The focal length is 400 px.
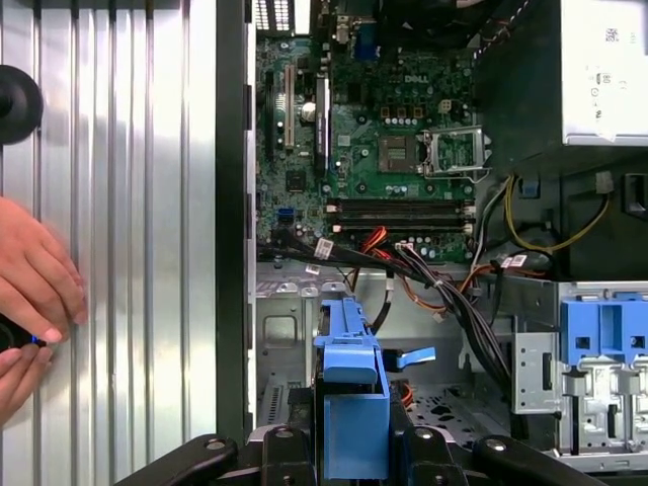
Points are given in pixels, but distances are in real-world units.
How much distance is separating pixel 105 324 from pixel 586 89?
50.3 cm

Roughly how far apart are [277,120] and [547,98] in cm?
25.1

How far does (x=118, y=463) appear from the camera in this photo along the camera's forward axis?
0.435 meters

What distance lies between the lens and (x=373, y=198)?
0.431 metres

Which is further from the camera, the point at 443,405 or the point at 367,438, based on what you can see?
the point at 443,405

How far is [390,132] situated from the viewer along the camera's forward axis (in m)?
0.437

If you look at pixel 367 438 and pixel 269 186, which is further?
pixel 269 186

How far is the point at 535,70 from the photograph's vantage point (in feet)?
1.119

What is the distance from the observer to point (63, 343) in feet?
1.411

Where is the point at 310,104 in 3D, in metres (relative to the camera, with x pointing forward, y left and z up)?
(0.423, 0.012, 0.150)

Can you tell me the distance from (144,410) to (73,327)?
0.390 feet

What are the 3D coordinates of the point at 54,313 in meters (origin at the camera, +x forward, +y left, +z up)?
(0.399, 0.269, -0.066)

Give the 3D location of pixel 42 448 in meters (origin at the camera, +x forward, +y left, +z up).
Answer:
(0.430, 0.303, -0.217)

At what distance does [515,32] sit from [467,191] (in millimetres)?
157

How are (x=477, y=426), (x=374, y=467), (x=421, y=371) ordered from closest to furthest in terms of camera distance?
(x=374, y=467) < (x=477, y=426) < (x=421, y=371)

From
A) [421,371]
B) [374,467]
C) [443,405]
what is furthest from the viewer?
[421,371]

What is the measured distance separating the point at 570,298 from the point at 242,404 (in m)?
0.252

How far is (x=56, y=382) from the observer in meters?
0.432

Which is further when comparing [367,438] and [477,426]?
[477,426]

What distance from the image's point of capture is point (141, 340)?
1.431ft

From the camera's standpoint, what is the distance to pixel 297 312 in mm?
441

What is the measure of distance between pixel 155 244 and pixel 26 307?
129mm

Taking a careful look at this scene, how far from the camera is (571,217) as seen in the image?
43.9 cm
